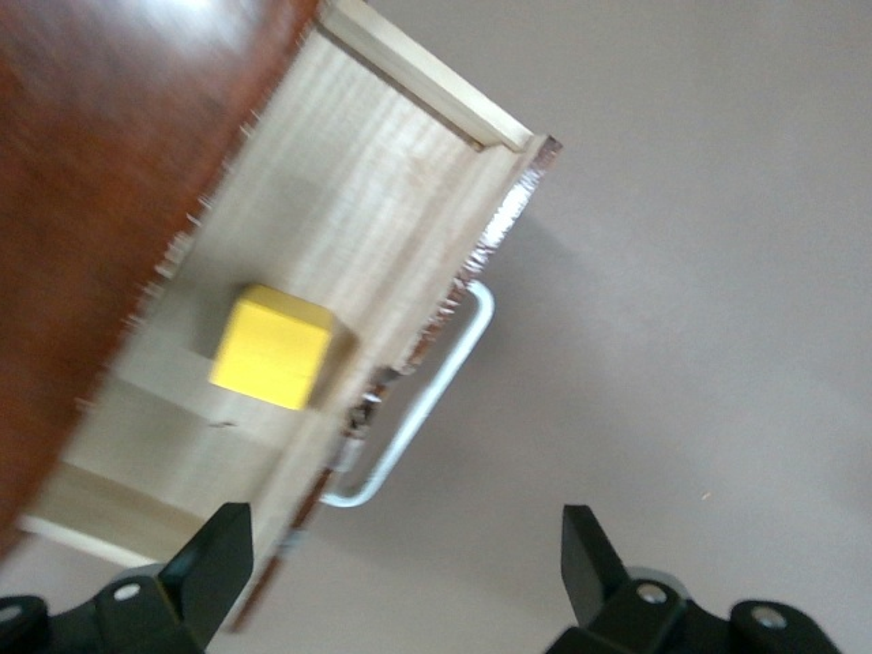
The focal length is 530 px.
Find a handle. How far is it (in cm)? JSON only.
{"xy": [416, 409], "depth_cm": 31.8}
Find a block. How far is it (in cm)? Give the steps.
Pixel: (273, 348)
Opposite edges: (256, 398), (293, 297)
Apparent span = √((293 − 256)² + (398 − 297)²) = 108 px
Physical span ≈ 6.0 cm
Distance = focal length × physical span / apparent span = 530 × 6.0 / 108 = 29.4 cm
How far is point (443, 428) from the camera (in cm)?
49.1
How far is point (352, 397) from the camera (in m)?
0.30
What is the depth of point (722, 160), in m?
0.47
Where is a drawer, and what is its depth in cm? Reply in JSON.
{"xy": [348, 191], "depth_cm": 31.0}
